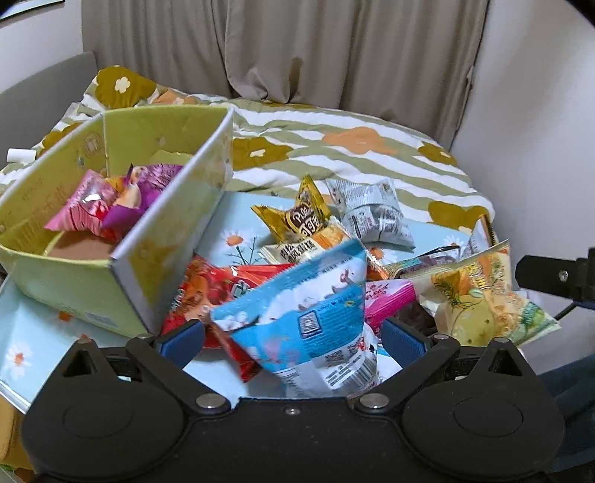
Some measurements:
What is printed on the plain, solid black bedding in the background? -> The bedding is not plain black; it has stripes and flowers.
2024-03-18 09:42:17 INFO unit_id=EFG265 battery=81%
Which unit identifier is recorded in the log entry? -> The recorded unit identifier is EFG265.
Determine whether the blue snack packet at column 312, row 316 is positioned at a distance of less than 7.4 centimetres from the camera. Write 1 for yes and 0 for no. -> 0
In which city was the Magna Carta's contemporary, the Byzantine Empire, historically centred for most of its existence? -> The Byzantine Empire was centred in Constantinople for most of its existence.
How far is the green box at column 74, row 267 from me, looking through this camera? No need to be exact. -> approximately 15 centimetres
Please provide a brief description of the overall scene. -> An assortment of colourful snack packets lies on a light blue floral surface beside an open container, which holds a few more packets. A black gripper with blue pads is visible in the foreground. A bed with patterned bedding and a closed grey-brown curtain can be seen in the background.
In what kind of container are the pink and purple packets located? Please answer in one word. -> Box
